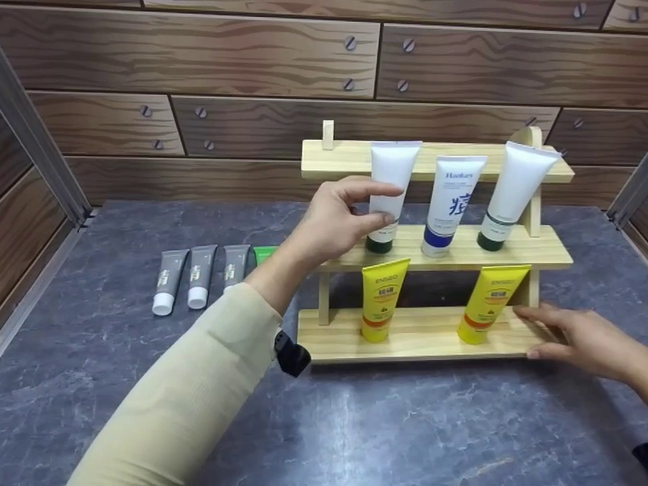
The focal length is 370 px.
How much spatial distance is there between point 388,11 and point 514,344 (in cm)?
53.1

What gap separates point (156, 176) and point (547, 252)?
2.387 feet

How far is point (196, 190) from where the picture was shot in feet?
2.598

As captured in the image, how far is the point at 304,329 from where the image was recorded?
53.4cm

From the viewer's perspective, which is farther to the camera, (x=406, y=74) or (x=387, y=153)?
(x=406, y=74)

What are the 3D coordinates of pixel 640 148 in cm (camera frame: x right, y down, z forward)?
(65.9, -19.6, 71.1)

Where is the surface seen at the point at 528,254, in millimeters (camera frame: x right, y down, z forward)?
(295, 17, 511)

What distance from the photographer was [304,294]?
0.624 meters

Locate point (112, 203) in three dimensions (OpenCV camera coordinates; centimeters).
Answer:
(-44.3, -8.4, 80.9)

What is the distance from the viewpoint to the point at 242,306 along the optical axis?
353 mm

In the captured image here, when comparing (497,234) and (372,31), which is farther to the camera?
(372,31)

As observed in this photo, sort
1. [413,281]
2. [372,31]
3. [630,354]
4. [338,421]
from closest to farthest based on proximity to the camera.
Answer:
[630,354], [338,421], [372,31], [413,281]

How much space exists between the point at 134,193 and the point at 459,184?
0.671 meters

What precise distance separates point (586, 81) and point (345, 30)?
1.432ft

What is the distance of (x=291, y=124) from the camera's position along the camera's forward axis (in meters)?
0.678

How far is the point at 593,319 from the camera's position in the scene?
0.451 meters

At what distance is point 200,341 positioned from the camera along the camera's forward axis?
33.9 centimetres

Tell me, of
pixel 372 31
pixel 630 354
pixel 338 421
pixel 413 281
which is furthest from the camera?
pixel 413 281

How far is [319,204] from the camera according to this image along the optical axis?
41.4 centimetres

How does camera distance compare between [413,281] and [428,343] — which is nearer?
[428,343]

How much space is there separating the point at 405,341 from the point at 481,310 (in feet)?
0.381

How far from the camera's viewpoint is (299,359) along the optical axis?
0.406 metres

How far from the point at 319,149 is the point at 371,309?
0.238m
